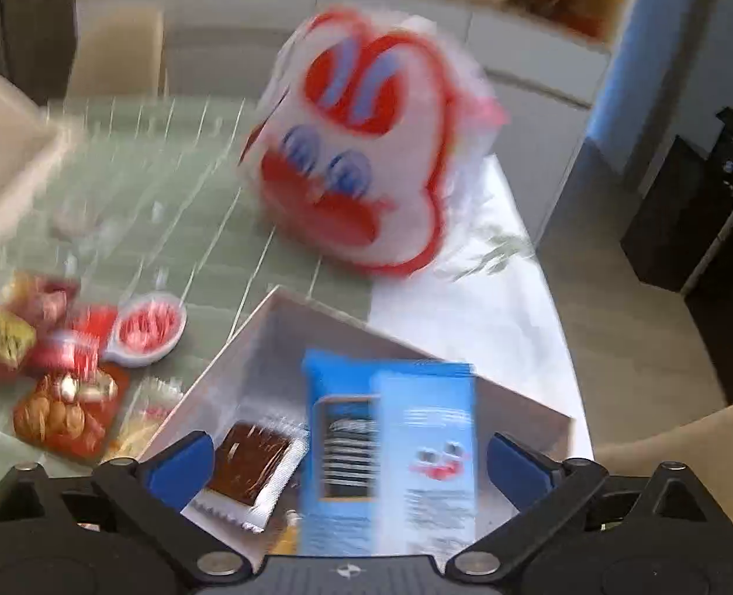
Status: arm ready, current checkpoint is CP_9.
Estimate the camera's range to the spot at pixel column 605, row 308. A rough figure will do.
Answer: approximately 168 cm
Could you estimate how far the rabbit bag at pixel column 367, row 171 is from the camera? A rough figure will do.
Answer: approximately 31 cm
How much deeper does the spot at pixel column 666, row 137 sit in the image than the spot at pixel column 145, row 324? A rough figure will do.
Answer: approximately 189 cm
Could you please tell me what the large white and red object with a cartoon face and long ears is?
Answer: It looks like a bag with a cartoon rabbit design on it.
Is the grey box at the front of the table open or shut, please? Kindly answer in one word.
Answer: Open
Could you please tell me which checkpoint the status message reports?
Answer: The status message reports checkpoint CP_9.
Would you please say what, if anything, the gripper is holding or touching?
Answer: The gripper does not appear to be holding anything; its open fingers are on either side of a blue and white packet.
